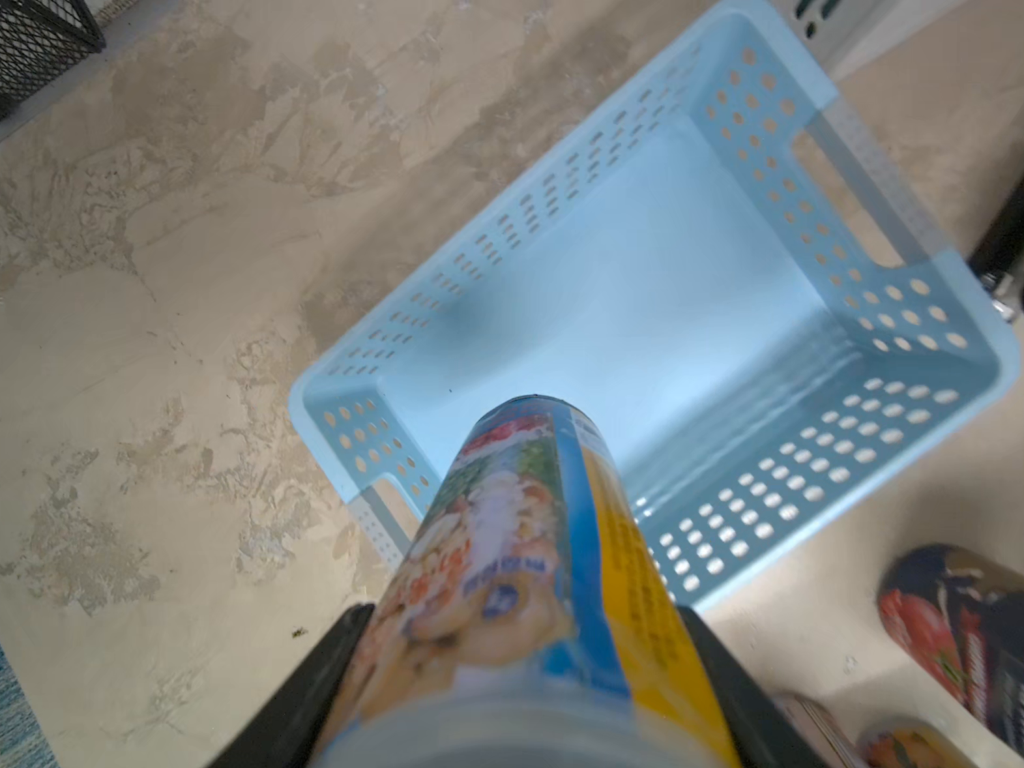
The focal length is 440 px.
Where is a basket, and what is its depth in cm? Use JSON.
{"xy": [662, 286], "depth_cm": 28.6}
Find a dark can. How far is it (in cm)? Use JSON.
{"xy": [975, 645], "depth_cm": 23.3}
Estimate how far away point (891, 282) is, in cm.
22.4
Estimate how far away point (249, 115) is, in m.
0.307
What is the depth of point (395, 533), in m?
0.232
